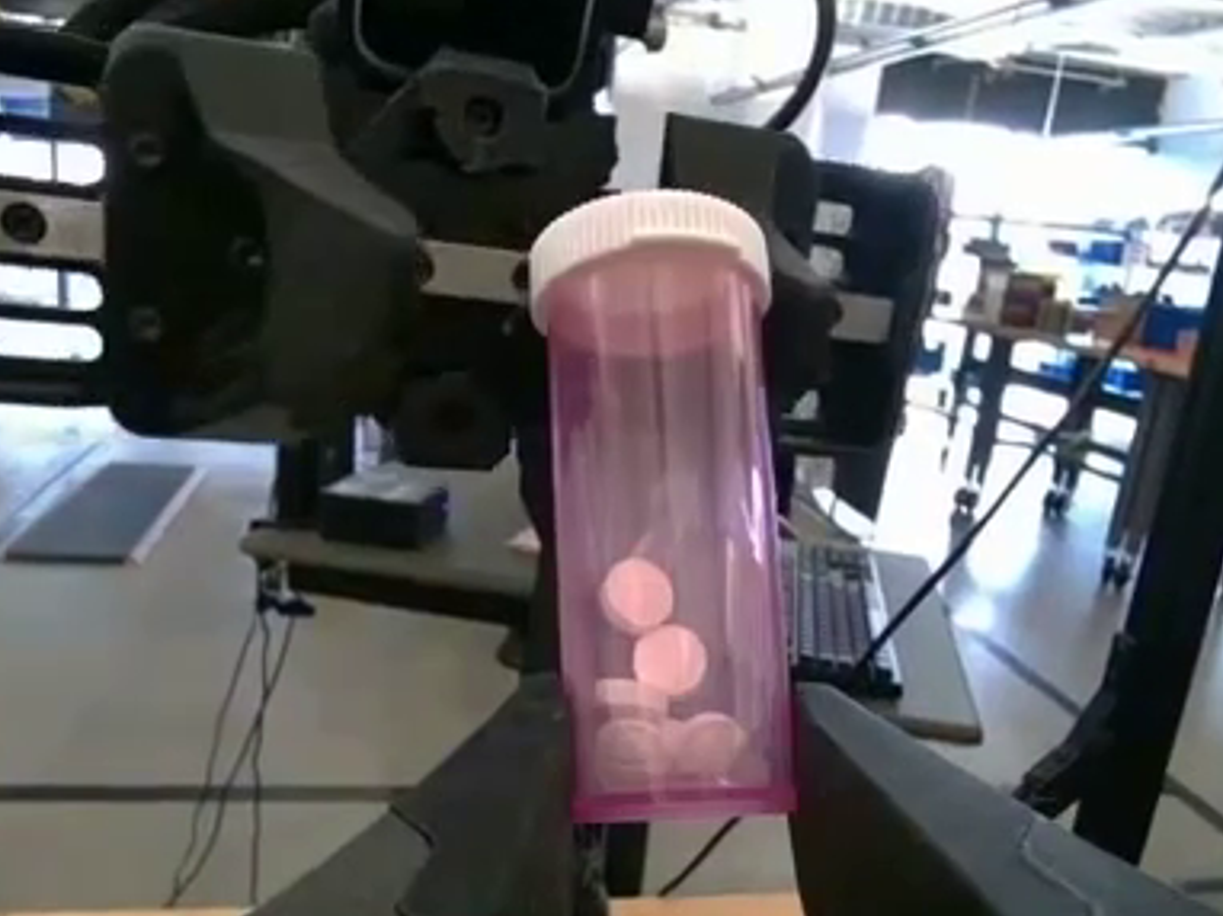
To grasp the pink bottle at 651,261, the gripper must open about 2.2 centimetres.
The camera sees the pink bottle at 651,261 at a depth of 10.9 centimetres.
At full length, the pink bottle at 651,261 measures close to 6.4 centimetres.
